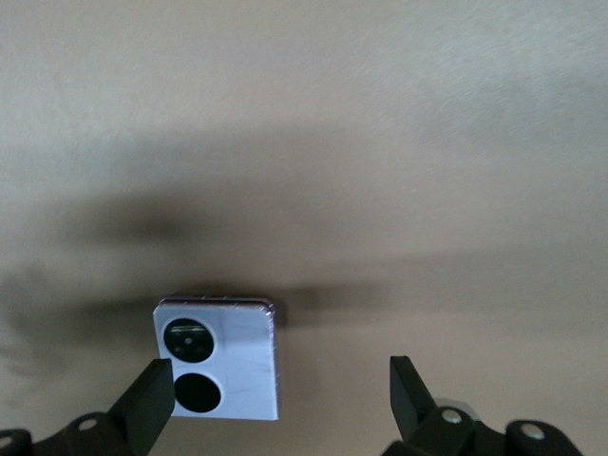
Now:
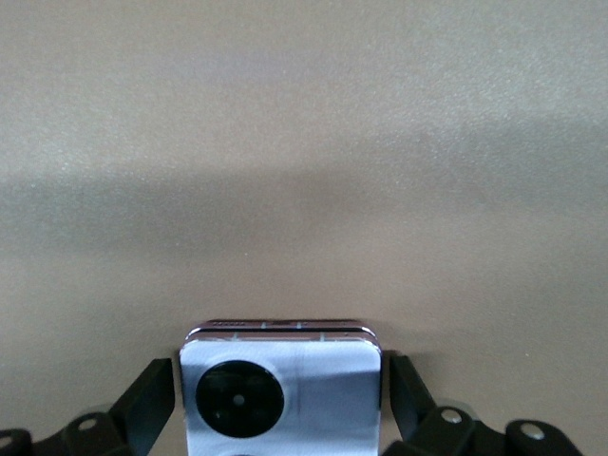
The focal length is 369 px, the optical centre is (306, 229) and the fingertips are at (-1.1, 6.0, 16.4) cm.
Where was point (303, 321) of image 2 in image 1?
[229, 295]
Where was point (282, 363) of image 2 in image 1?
[212, 321]
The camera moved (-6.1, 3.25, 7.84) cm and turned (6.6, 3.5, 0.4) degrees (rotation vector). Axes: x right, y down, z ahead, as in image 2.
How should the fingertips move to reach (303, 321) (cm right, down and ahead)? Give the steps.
In image 1: (229, 295)
Lens distortion: small
Without the rotation = (229, 295) rotated by (-6.6, -3.5, -0.4) degrees = (203, 342)
Parallax in x = 203 - 303 = -100 px
Pixels from centre = 203 - 306 = -103 px
Depth = (focal length × move right - pixels from centre × move ahead) / parallax = (369 × (-6.1) - (-103) × 7.84) / (-100) = (-2250.9 - (-807.52)) / (-100) = -1443.38 / (-100) = 14.4 cm
Right of the camera = (x - centre x) × depth / focal length = (303 - 306) × 14.4 / 369 = -0.1 cm
Down from the camera = (y - centre y) × depth / focal length = (321 - 229) × 14.4 / 369 = 3.6 cm
Offset = (right, down, depth) - fingertips = (-0.1, 3.6, 14.4) - (-1.1, 6.0, 16.4) = (1.0, -2.4, -2.0) cm
Between the fingers? no
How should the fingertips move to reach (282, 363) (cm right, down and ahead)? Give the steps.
In image 1: (212, 321)
Lens distortion: small
Without the rotation = (212, 321) rotated by (-6.6, -3.5, -0.4) degrees = (184, 371)
Parallax in x = 184 - 282 = -98 px
Pixels from centre = 184 - 306 = -122 px
Depth = (focal length × move right - pixels from centre × move ahead) / parallax = (369 × (-6.1) - (-122) × 7.84) / (-98) = (-2250.9 - (-956.48)) / (-98) = -1294.42 / (-98) = 13.2 cm
Right of the camera = (x - centre x) × depth / focal length = (282 - 306) × 13.2 / 369 = -0.9 cm
Down from the camera = (y - centre y) × depth / focal length = (363 - 229) × 13.2 / 369 = 4.8 cm
Offset = (right, down, depth) - fingertips = (-0.9, 4.8, 13.2) - (-1.1, 6.0, 16.4) = (0.2, -1.2, -3.2) cm
Between the fingers? maybe
